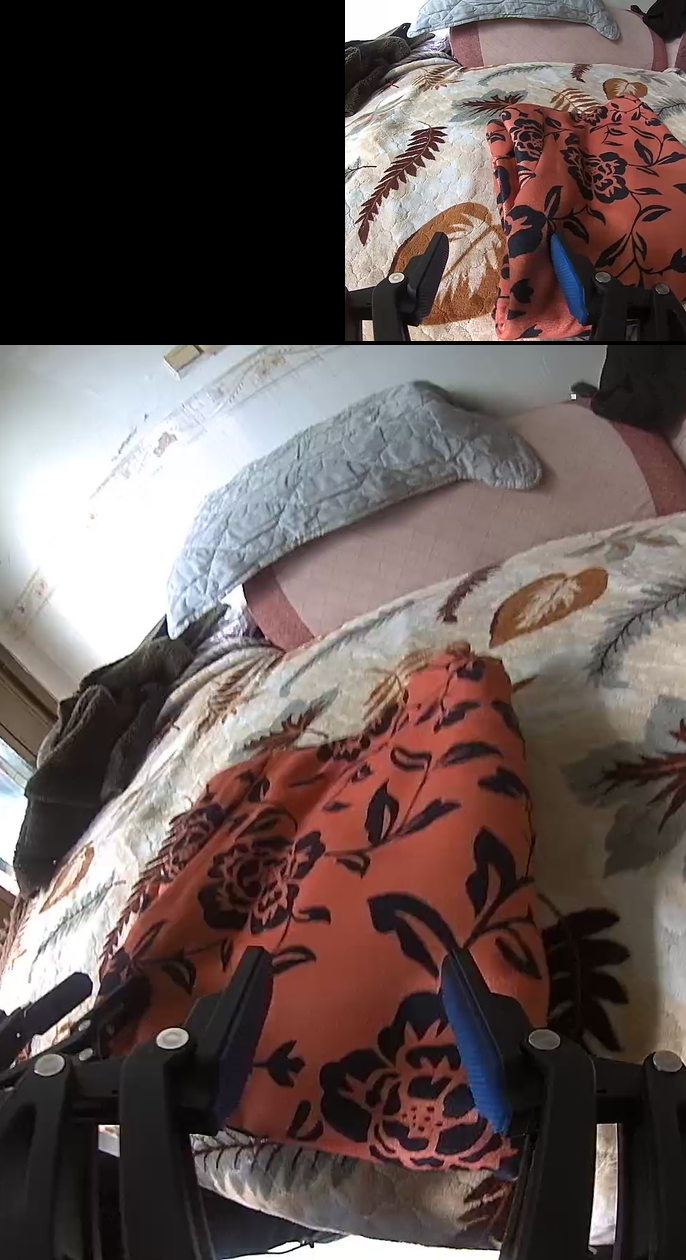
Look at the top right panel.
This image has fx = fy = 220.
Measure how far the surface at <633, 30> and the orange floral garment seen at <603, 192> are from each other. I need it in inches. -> roughly 29.2 in
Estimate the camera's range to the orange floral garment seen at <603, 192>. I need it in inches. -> roughly 6.6 in
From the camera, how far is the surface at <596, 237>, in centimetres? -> roughly 13.8 cm
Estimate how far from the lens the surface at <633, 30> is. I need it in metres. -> roughly 0.560 m
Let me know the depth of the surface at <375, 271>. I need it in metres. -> roughly 0.159 m
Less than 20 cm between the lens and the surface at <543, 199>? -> yes
